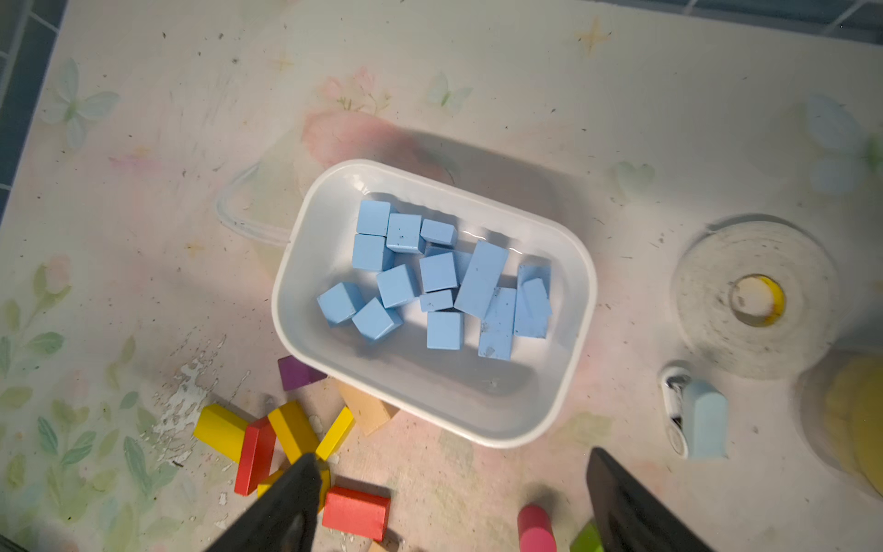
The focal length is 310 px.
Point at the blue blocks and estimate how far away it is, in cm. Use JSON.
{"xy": [439, 272], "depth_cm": 28.9}
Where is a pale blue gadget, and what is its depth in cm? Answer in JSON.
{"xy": [701, 420], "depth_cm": 23.2}
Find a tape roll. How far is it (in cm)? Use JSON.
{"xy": [758, 300], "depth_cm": 26.6}
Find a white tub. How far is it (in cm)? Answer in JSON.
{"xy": [421, 382], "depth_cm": 29.3}
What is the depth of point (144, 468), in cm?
34.3
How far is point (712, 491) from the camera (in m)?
0.265
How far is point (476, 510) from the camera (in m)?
0.290
